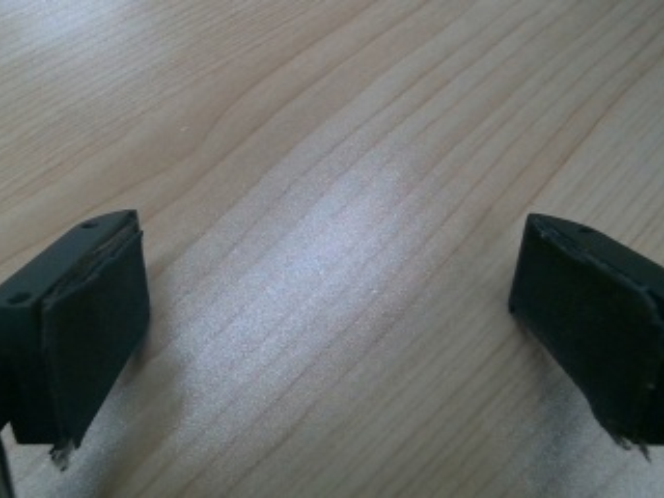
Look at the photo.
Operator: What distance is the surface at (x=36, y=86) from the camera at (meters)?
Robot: 0.121 m.
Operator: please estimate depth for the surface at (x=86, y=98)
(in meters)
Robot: 0.121 m.
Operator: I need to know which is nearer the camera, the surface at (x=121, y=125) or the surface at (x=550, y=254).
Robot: The surface at (x=550, y=254).
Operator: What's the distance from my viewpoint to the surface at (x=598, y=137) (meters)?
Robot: 0.131 m.
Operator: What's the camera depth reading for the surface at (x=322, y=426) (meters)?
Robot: 0.092 m.
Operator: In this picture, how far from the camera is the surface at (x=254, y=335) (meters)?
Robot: 0.099 m.
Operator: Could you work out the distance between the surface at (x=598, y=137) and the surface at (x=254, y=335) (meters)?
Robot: 0.109 m.
